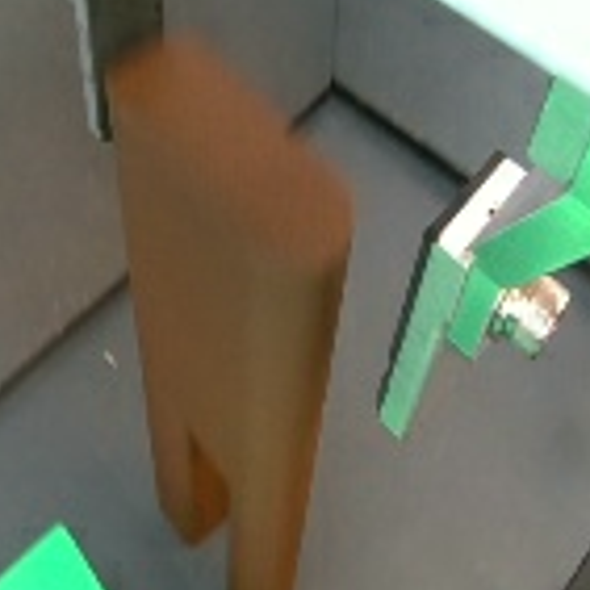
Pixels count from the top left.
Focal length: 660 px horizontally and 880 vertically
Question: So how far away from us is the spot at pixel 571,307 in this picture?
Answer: about 33.1 cm

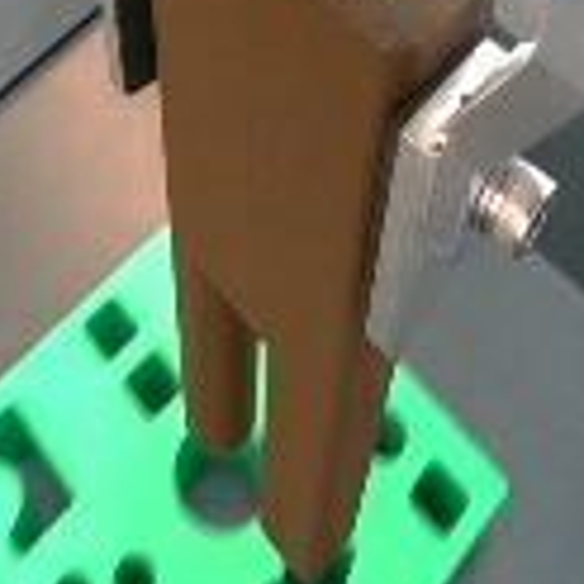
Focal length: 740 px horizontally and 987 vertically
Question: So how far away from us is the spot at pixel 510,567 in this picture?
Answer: about 44.2 cm

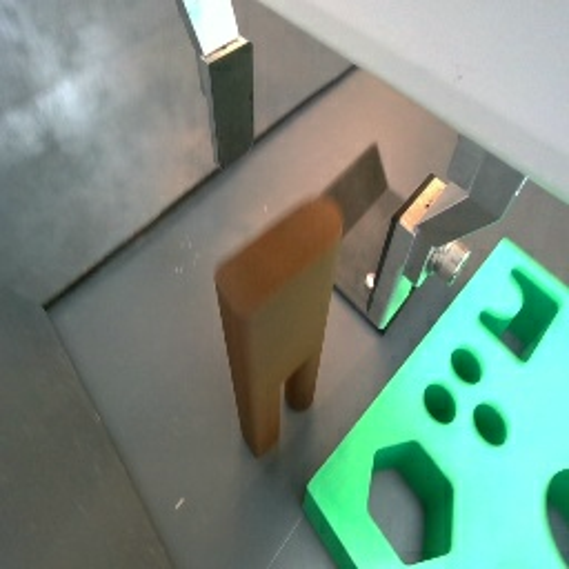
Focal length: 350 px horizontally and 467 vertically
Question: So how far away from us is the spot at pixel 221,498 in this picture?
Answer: about 24.8 cm

